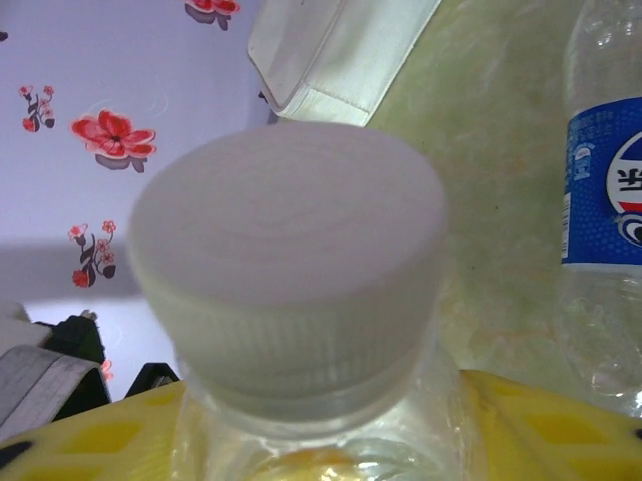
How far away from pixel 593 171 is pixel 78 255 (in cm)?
68.2

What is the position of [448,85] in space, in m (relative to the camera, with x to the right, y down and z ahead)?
(0.112, -0.139, 0.347)

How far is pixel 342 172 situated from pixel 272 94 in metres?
0.406

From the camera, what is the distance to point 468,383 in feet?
0.277

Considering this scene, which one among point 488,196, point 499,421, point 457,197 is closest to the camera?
point 499,421

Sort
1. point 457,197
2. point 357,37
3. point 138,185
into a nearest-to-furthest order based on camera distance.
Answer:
point 457,197
point 357,37
point 138,185

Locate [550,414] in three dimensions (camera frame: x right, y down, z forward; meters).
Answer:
(0.041, 0.032, 0.070)

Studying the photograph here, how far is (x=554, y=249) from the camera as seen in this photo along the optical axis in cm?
25.2

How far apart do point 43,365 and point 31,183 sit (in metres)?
0.599

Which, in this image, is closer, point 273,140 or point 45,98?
point 273,140

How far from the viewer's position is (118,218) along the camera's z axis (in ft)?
2.096

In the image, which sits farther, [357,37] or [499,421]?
[357,37]

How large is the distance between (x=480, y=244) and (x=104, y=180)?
1.887ft

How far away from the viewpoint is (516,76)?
293 mm

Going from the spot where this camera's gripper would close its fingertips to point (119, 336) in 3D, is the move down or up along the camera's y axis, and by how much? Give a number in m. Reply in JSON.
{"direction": "down", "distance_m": 0.130}

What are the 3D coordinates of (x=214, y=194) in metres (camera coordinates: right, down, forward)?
(-0.021, -0.009, 0.074)

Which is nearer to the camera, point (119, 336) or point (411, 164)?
point (411, 164)

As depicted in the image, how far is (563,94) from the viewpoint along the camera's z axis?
25.9 centimetres

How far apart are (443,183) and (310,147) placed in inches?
10.93

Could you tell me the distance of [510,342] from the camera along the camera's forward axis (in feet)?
0.874

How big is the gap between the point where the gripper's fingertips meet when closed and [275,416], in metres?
0.027

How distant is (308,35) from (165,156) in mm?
370

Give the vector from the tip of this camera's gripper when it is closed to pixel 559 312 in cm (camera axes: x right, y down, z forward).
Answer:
(14.4, 0.7, 14.6)

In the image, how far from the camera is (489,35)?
1.048 ft

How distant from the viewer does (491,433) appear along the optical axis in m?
0.072

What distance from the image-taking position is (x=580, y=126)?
0.196 m

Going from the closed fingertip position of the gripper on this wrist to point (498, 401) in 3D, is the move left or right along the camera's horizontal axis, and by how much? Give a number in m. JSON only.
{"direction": "right", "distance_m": 0.031}
